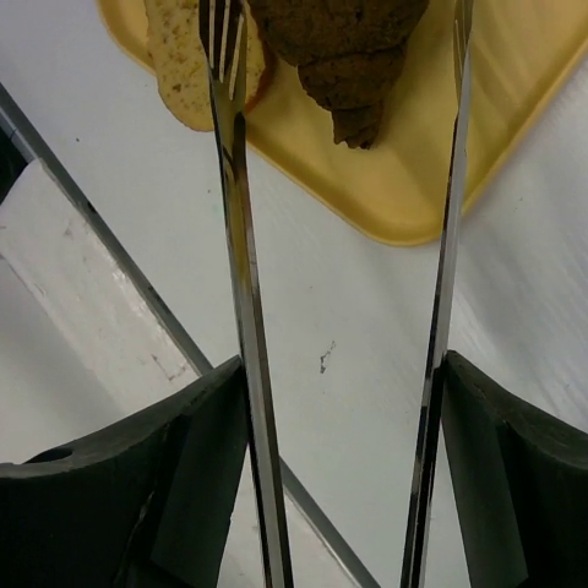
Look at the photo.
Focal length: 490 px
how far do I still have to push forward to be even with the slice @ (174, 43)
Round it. about 15 centimeters
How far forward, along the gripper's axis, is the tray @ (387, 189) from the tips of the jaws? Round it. about 10 centimeters
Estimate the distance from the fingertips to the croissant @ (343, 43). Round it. about 12 centimeters
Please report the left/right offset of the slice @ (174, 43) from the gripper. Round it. left 8 centimeters
